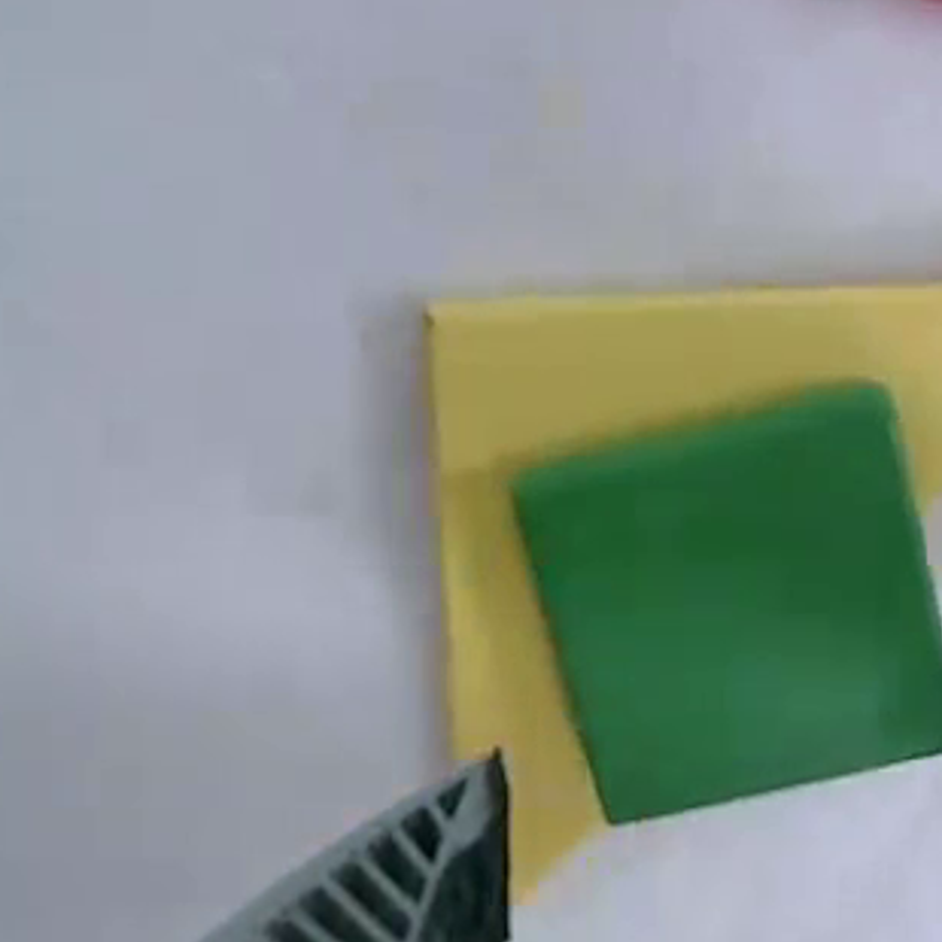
Please state how far the green square seen at (736, 594) has to travel left/right, up/down and forward/back, in directions relative to the camera, to get to the yellow triangle seen at (618, 366). No need to be exact.
Answer: left by 12 millimetres, then up by 23 millimetres, then back by 3 millimetres
Is a finger opening of 26 millimetres wide enough for the green square?
Answer: no
